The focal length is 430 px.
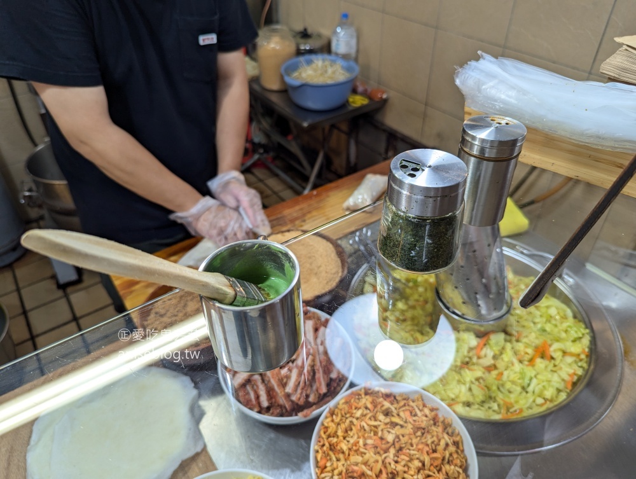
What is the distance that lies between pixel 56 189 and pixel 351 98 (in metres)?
1.69

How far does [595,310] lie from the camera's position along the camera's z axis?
888 millimetres

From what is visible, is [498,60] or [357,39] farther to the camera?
[357,39]

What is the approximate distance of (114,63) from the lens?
131 centimetres

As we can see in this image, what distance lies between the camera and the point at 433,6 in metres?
1.92

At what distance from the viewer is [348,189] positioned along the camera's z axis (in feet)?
5.70

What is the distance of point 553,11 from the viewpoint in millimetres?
1505

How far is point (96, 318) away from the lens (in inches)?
93.8

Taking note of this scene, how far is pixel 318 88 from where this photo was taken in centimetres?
221

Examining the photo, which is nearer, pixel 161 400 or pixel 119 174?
pixel 161 400

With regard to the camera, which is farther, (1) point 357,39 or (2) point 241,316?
(1) point 357,39

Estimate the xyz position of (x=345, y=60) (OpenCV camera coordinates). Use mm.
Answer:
(150, -989, 2355)

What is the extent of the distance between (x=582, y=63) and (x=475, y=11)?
19.8 inches

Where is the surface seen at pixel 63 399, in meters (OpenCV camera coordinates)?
(-0.42, 0.26, 0.70)

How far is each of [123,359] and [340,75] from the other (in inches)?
77.4

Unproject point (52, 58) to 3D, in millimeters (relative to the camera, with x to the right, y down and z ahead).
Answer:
(-693, -473, 1111)

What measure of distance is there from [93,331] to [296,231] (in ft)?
2.17

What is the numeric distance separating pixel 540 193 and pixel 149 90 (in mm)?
1237

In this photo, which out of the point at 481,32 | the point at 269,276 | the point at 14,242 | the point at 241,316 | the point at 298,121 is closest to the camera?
the point at 241,316

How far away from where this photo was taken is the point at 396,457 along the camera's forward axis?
0.64 meters

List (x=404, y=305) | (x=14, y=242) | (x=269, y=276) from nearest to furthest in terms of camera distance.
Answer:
(x=269, y=276) < (x=404, y=305) < (x=14, y=242)

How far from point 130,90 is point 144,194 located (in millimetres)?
344

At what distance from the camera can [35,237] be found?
39 centimetres
